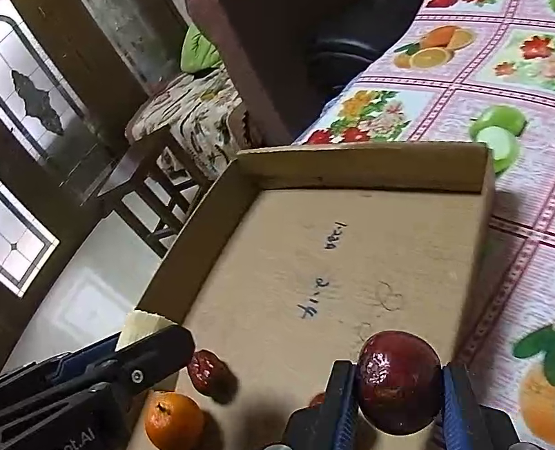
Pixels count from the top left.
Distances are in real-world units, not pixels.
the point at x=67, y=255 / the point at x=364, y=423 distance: 313 centimetres.
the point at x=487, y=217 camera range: 20 centimetres.
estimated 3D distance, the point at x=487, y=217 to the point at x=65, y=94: 306 centimetres.
